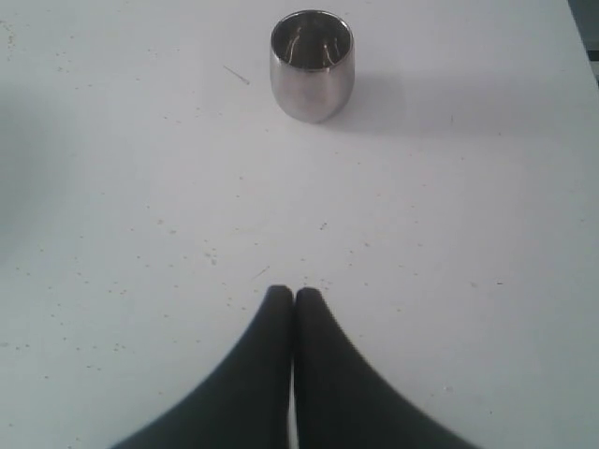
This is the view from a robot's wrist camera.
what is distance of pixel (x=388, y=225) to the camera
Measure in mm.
380 millimeters
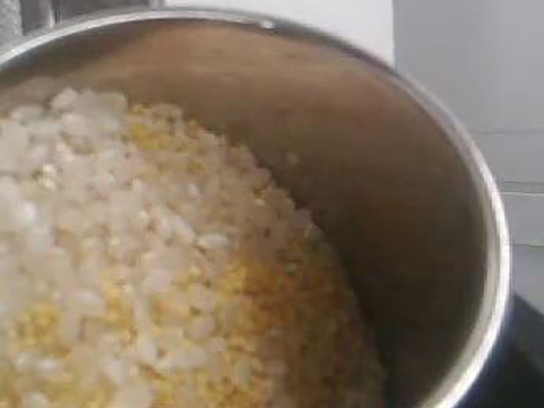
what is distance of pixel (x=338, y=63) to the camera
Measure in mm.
105 millimeters
